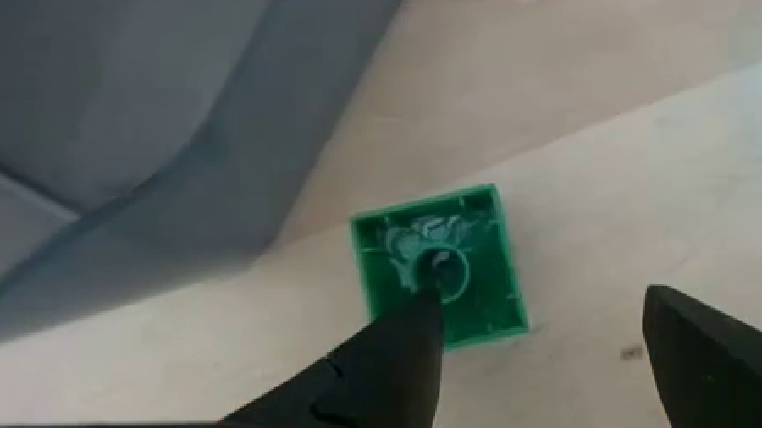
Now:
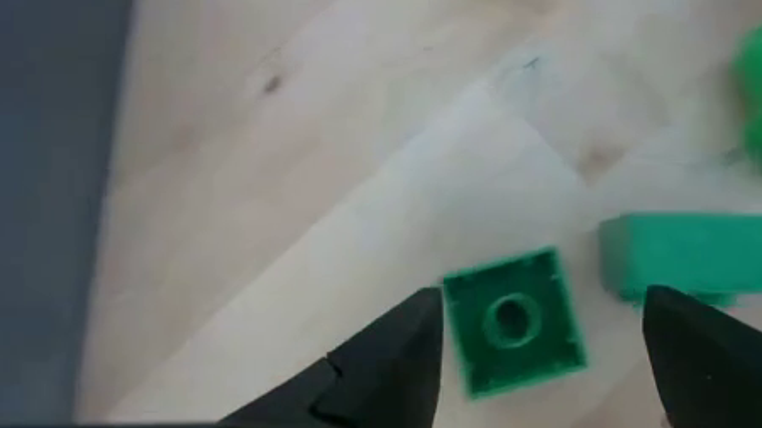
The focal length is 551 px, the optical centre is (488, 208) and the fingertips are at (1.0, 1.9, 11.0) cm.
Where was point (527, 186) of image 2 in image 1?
out of view
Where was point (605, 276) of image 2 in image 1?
out of view
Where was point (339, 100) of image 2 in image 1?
[676, 0]
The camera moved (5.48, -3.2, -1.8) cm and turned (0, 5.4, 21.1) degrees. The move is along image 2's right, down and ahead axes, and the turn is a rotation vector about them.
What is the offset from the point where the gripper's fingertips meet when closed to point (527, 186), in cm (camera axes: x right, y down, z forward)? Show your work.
In image 1: out of view, so can't triangulate
Depth by eye ≈ 15.6 cm
Right of the camera = (x - centre x) * depth / focal length = (527 - 488) * 15.6 / 551 = 1.1 cm
Down from the camera = (y - centre y) * depth / focal length = (186 - 208) * 15.6 / 551 = -0.6 cm
From the fingertips = (right, down, depth) - fingertips = (1.1, -0.6, 15.6) - (1.0, 1.9, 11.0) = (0.1, -2.5, 4.6) cm
If I closed now, would that point be between the fingertips? no
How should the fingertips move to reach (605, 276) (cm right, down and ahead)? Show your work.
In image 1: out of view, so can't triangulate
Depth by eye ≈ 14.8 cm
Right of the camera = (x - centre x) * depth / focal length = (605 - 488) * 14.8 / 551 = 3.1 cm
Down from the camera = (y - centre y) * depth / focal length = (276 - 208) * 14.8 / 551 = 1.8 cm
From the fingertips = (right, down, depth) - fingertips = (3.1, 1.8, 14.8) - (1.0, 1.9, 11.0) = (2.1, -0.1, 3.8) cm
If I closed now, would that point be between the fingertips? no
